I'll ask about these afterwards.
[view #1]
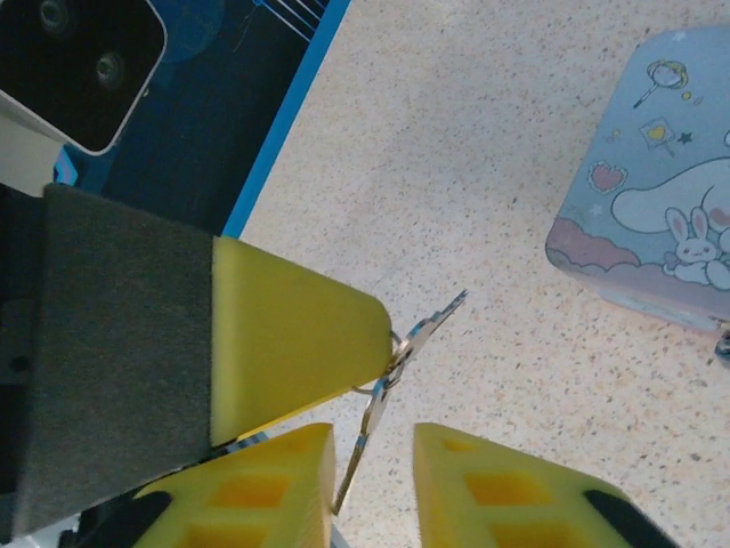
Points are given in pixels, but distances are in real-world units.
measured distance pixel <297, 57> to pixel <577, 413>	64.8 centimeters
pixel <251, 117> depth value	67.9 centimeters
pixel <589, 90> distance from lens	32.3 centimeters
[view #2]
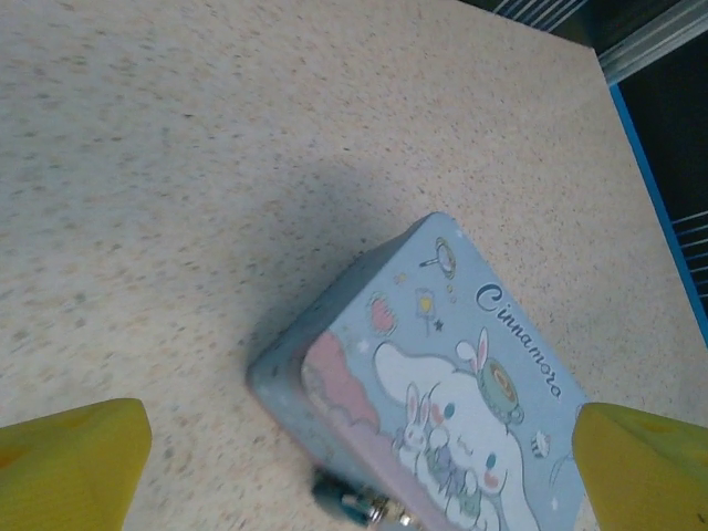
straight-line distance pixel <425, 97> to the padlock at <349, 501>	32.1 centimeters
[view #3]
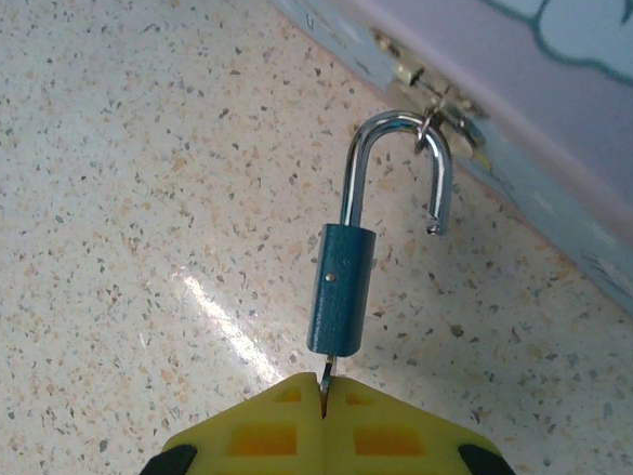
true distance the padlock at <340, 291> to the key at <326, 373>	2.0 centimeters
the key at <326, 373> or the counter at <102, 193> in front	The key
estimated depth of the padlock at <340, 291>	8.0 centimeters
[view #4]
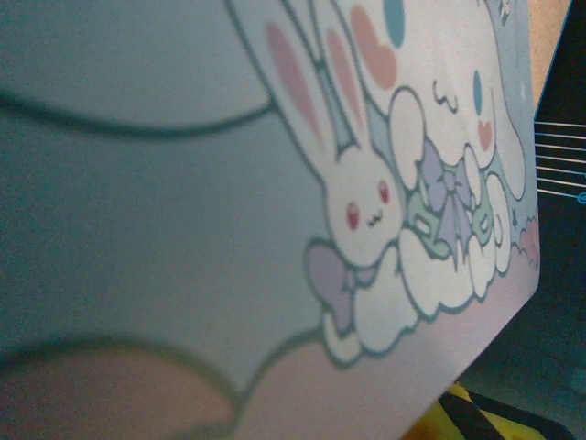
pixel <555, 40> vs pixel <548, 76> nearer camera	Pixel <555, 40>
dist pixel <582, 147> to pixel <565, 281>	21.5 centimeters
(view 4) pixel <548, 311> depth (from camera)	57.3 centimeters
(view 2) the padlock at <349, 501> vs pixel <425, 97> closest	The padlock at <349, 501>
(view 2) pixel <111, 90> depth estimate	23.4 centimeters
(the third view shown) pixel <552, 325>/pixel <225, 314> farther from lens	Pixel <225, 314>
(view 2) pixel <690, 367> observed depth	51.3 centimeters
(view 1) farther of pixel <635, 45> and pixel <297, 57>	Pixel <297, 57>
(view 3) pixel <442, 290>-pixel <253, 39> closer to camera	Pixel <442, 290>
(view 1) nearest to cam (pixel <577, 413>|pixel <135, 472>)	Pixel <135, 472>
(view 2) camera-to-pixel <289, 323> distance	25.3 centimeters
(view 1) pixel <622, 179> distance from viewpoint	21.2 centimeters
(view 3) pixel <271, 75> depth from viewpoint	14.2 centimeters
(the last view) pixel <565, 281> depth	56.2 centimeters
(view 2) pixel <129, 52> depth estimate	24.5 centimeters
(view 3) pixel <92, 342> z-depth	16.2 centimeters
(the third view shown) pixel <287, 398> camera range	8.0 centimeters
